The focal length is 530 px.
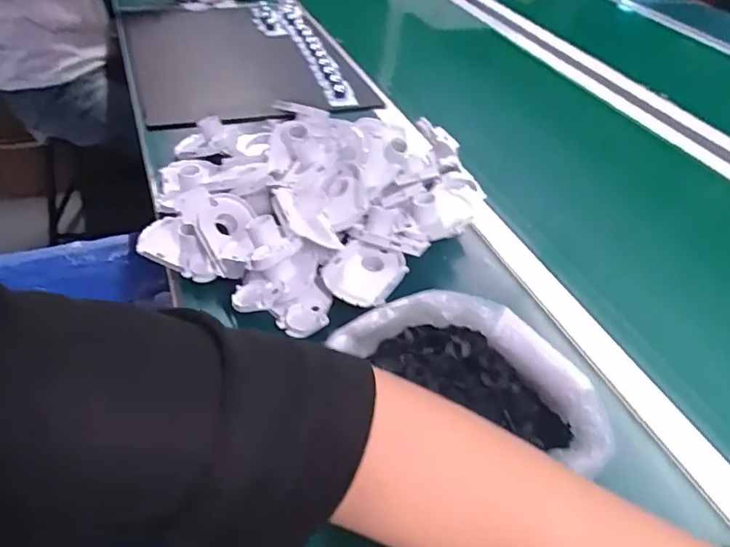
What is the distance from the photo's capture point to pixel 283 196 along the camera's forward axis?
529 mm

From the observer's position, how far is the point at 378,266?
1.743 feet

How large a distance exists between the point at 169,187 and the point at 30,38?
0.685 metres

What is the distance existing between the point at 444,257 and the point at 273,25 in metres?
0.642

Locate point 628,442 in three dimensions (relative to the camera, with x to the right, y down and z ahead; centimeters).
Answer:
(22.7, 14.5, 45.8)

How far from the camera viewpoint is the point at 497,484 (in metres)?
0.232

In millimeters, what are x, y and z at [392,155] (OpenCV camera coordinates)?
(36, -151, 680)

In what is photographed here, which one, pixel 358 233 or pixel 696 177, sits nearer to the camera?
pixel 358 233

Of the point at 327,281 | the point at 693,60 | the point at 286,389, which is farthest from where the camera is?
the point at 693,60

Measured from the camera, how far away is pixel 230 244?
520 millimetres

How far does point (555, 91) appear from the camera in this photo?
4.423 ft

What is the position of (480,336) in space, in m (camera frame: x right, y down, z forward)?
(0.089, 0.049, 0.411)

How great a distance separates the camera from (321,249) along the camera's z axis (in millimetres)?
516

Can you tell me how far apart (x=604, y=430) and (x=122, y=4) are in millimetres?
1153

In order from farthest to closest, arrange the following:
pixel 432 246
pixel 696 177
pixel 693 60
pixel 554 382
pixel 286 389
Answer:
pixel 696 177, pixel 693 60, pixel 432 246, pixel 554 382, pixel 286 389

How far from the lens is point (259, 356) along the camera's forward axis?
9.08 inches

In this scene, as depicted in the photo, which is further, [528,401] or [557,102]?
[557,102]

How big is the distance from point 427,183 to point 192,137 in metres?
0.307

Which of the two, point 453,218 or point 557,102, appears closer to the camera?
point 453,218

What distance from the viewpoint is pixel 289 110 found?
2.317ft

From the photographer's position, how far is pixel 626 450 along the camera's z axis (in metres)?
0.460

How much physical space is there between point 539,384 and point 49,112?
1167 mm

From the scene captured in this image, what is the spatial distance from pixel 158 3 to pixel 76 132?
1.091 feet
